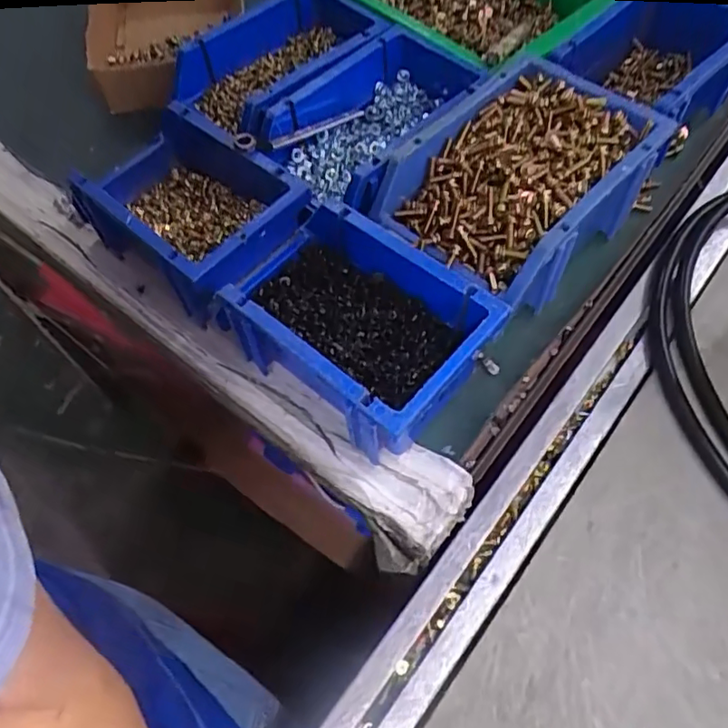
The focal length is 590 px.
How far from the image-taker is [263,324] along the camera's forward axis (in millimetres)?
325

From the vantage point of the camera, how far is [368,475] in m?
0.35

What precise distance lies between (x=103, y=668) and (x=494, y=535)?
0.23 m

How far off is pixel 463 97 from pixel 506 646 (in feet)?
1.21

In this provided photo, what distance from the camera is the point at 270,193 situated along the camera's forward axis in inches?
15.75

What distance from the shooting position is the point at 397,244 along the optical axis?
0.34 m

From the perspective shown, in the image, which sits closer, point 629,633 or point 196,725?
point 629,633

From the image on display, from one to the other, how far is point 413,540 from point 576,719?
4.87 inches

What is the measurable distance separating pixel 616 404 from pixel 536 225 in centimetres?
13.3

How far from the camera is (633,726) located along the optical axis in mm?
304

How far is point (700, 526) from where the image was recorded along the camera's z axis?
1.158ft

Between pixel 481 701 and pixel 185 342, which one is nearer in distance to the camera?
pixel 481 701

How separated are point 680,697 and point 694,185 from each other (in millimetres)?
377

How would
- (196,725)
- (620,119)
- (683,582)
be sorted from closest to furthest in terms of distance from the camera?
1. (683,582)
2. (620,119)
3. (196,725)

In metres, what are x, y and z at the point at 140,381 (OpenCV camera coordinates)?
(-0.324, 0.026, 0.850)

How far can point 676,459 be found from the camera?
14.75 inches

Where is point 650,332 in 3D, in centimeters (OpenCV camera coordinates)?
(20.4, -2.2, 41.7)

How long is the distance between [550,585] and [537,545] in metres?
0.02

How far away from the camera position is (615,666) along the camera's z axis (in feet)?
1.04

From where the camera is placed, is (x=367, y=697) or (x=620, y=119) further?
(x=620, y=119)

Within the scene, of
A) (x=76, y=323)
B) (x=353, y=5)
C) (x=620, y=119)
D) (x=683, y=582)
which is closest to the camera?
(x=683, y=582)

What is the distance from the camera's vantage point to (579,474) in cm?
37.1

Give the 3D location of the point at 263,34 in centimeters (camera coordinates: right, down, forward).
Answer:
(-9.0, -29.3, 52.2)
